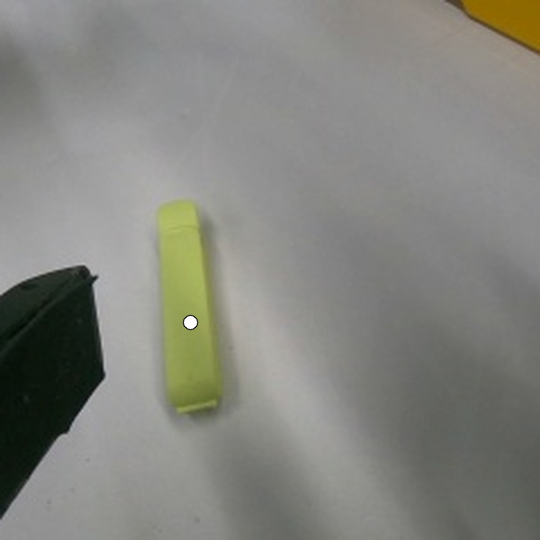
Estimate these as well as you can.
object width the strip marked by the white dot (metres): 0.015
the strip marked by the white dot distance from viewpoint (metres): 0.136
